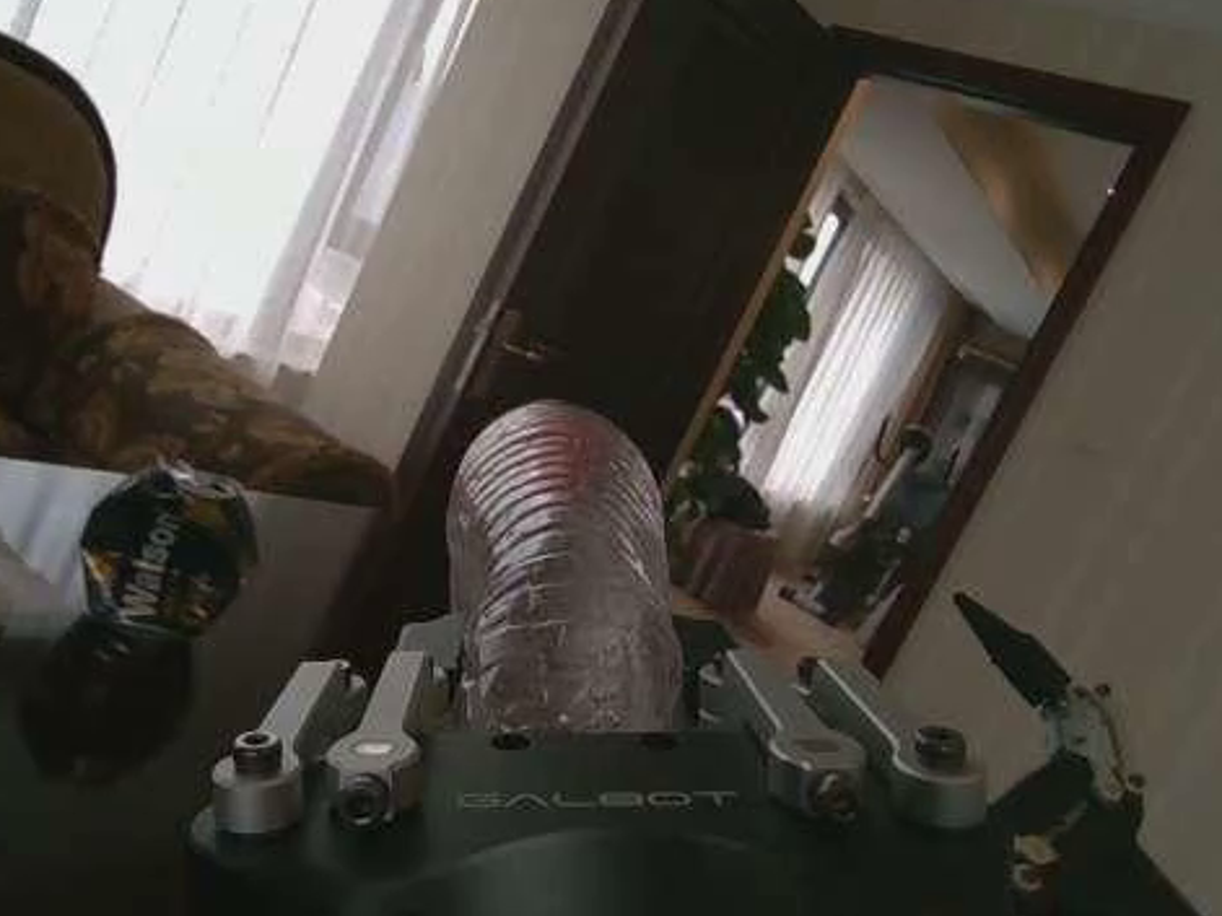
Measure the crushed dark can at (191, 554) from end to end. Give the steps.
Physical size: about 9.6 cm
Edges: (84, 527), (250, 569)
Size in pixels = sqrt((250 - 84)^2 + (569 - 527)^2) = 171 px
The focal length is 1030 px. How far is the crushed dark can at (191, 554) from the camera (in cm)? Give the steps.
Depth = focal length * physical size / size in pixels = 1030 * 9.6 / 171 = 57.8 cm
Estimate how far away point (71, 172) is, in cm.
187.7
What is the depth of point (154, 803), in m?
0.466
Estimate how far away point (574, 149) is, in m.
2.332
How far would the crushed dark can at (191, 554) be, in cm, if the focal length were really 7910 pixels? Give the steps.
Depth = focal length * physical size / size in pixels = 7910 * 9.6 / 171 = 444.1 cm
